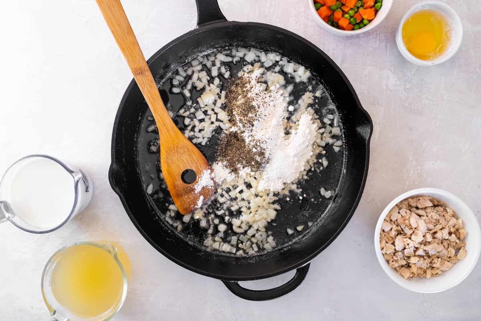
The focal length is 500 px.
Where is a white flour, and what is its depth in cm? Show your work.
Pixel: (274, 134)
Edge pixels: (273, 74), (277, 189)
Apparent size = √((277 − 273)² + (189 − 74)²) = 115 px
Actual size ≈ 13.4 cm
Distance from the camera = focal length × actual size / apparent size = 500 × 13.4 / 115 = 58.3 cm
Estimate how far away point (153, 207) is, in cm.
61.2
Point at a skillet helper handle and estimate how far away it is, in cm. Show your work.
Pixel: (269, 292)
Edge pixels: (235, 294), (305, 277)
Apparent size = √((305 − 235)² + (294 − 277)²) = 72 px
Actual size ≈ 8.2 cm
Distance from the camera = focal length × actual size / apparent size = 500 × 8.2 / 72 = 56.9 cm
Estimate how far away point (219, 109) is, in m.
0.597
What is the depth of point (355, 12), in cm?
59.1
